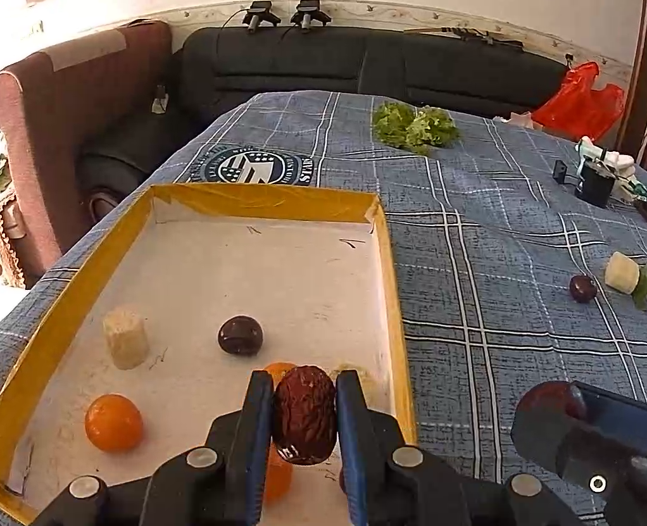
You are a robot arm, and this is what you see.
For the yellow-rimmed tray at pixel (256, 199) and the spot at (81, 471), how much farther from the camera is the first? Tell me briefly.
=> 19.9 cm behind.
Check whether the camera can see a dark plum. Return a boolean.
=> true
Give me the difference in range between the black cup at pixel (594, 180) and the spot at (193, 437), the first being farther. Tell me briefly.
=> Around 25.3 cm, I think.
Find the armchair and give the pixel.
=> (72, 107)
